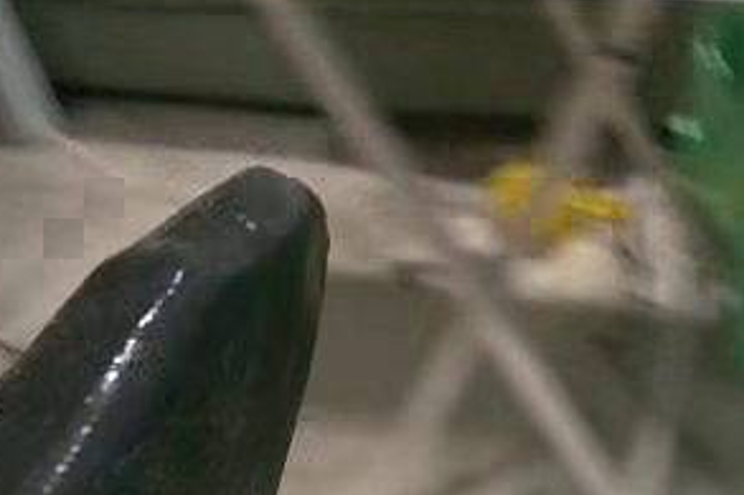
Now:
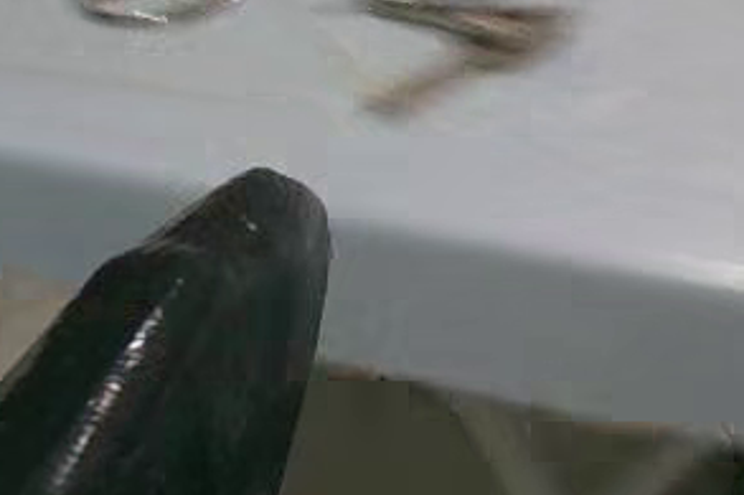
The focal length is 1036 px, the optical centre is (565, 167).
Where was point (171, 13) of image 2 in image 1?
out of view
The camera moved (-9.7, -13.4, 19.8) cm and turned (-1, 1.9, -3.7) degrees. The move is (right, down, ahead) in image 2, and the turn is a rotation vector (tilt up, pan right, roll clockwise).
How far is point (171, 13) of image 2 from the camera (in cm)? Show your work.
In image 1: out of view, so can't triangulate
Depth by eye ≈ 25.8 cm
